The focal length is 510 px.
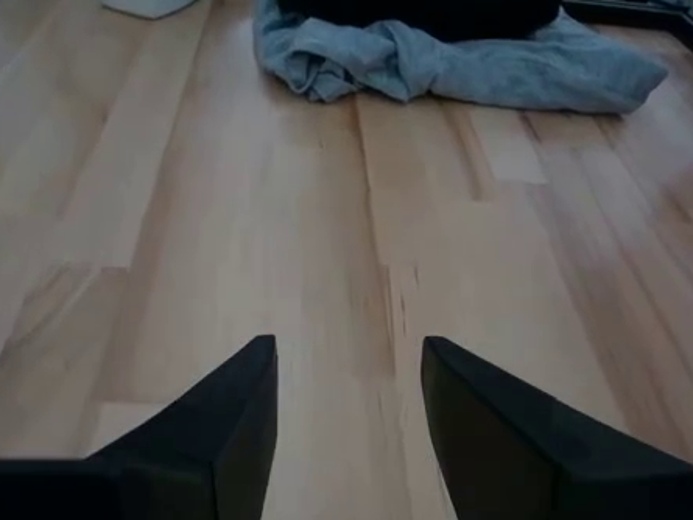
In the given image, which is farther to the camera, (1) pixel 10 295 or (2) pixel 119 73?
(2) pixel 119 73

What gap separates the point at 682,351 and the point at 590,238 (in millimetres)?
86

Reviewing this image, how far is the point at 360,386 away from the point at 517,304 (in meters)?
0.109

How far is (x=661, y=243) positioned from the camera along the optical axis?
13.85 inches

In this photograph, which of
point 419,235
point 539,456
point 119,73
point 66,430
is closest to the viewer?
point 539,456

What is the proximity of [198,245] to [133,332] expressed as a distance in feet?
0.216

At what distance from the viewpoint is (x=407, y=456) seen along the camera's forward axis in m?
0.222

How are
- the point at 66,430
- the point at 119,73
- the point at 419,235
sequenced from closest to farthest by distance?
the point at 66,430, the point at 419,235, the point at 119,73

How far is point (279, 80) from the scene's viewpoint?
41.8cm

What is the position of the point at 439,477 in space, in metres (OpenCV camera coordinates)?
(0.039, 0.093, 0.218)

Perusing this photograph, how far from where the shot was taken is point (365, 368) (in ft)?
0.815

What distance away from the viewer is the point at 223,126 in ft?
1.190

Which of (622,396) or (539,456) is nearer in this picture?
(539,456)

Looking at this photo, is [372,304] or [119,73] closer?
[372,304]

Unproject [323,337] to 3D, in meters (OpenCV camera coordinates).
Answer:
(-0.012, 0.039, 0.256)

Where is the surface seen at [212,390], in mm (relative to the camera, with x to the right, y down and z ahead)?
(-21, 20, 76)

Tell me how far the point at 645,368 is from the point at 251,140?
0.907 ft

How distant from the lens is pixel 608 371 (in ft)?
0.892

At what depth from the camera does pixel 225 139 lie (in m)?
0.353

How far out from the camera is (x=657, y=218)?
369 mm

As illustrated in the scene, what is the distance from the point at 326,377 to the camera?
0.241 m

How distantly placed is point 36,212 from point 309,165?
17.2 cm

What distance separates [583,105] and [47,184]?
422mm
